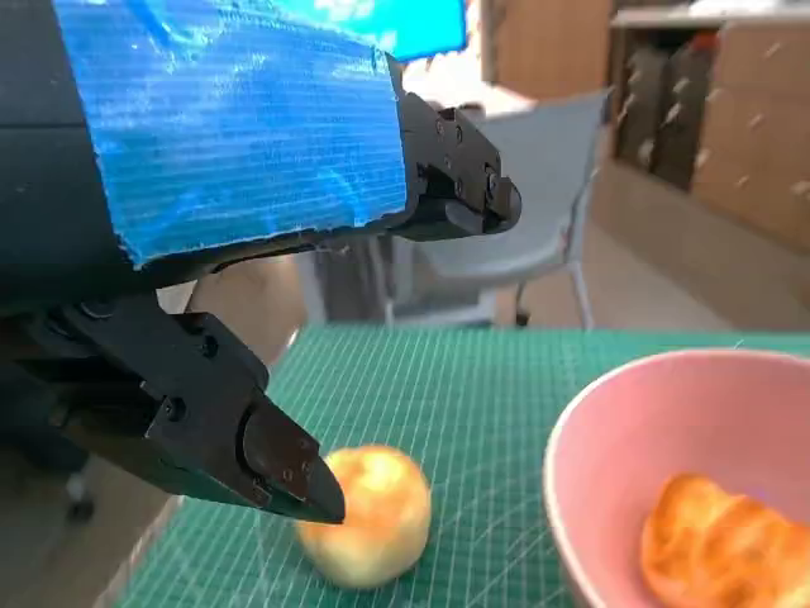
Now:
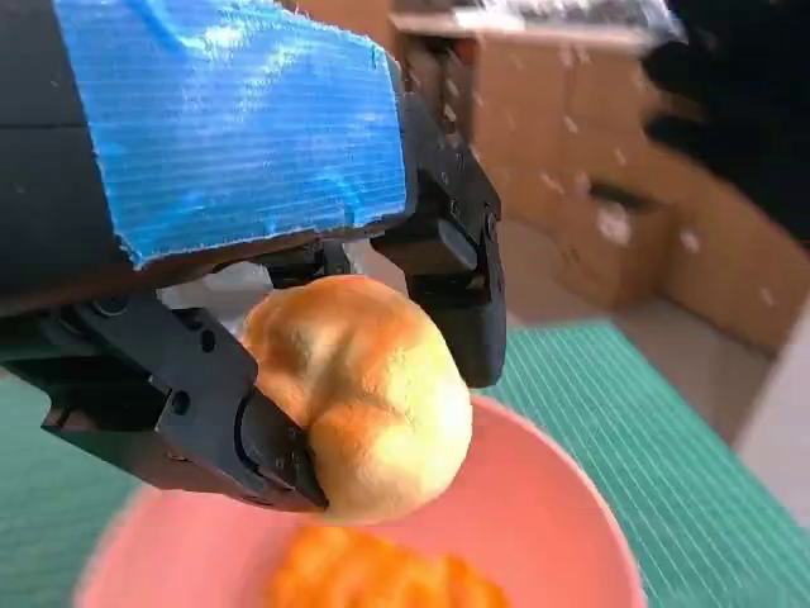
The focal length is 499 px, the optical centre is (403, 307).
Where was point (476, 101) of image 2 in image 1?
[708, 97]
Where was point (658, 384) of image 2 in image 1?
out of view
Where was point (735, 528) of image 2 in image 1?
out of view
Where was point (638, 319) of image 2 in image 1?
out of view
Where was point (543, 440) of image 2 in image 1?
out of view
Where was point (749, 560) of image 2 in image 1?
out of view
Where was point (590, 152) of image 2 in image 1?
out of view
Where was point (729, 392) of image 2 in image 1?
out of view
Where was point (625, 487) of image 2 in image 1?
out of view
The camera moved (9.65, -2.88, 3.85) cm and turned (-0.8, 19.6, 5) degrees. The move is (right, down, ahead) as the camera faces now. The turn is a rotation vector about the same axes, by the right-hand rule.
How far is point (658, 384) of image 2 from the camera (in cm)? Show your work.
In image 1: out of view, so can't triangulate
Depth ≈ 41.3 cm
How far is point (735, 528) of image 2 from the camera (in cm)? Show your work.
In image 1: out of view, so can't triangulate
Depth ≈ 29.7 cm
